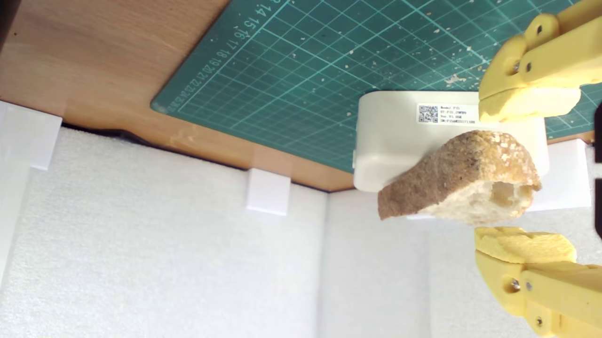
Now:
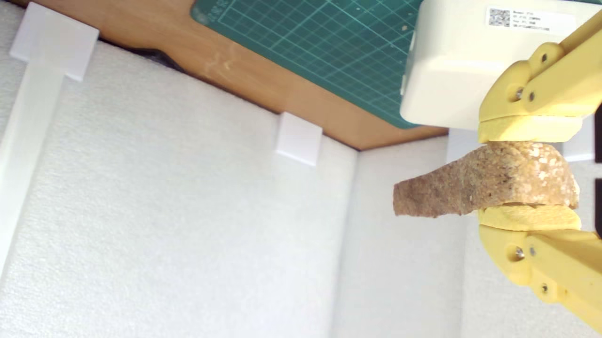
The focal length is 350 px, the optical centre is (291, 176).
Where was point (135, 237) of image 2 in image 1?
[112, 317]
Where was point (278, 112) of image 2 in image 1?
[246, 169]
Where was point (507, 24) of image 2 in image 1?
[435, 120]
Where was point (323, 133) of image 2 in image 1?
[292, 182]
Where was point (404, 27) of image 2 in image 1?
[349, 113]
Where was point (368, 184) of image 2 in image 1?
[338, 227]
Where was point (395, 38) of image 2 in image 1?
[342, 120]
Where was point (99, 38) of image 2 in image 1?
[63, 124]
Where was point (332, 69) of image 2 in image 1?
[290, 140]
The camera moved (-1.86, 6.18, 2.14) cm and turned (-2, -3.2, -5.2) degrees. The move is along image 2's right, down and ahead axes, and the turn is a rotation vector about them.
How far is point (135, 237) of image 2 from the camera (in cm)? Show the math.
Same point in image 1: (112, 317)
Lens distortion: small
With the camera's turn undone = (112, 317) rotated by (2, 3.2, 5.2) degrees = (127, 284)
Parallax in y = 284 - 237 = 47 px
Pixels from centre = 284 - 176 = 108 px
Depth = (focal length * move down - pixels from centre * move ahead) / parallax = (350 * 6.18 - 108 * 2.14) / 47 = (2163 - 231.12) / 47 = 1931.88 / 47 = 41.1 cm
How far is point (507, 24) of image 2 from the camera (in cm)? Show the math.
Same point in image 1: (435, 120)
Lens distortion: small
With the camera's turn undone = (435, 120) rotated by (2, 3.2, 5.2) degrees = (465, 120)
Parallax in y = 120 - 24 = 96 px
Pixels from centre = 120 - 176 = -56 px
Depth = (focal length * move down - pixels from centre * move ahead) / parallax = (350 * 6.18 - (-56) * 2.14) / 96 = (2163 - (-119.84)) / 96 = 2282.84 / 96 = 23.8 cm
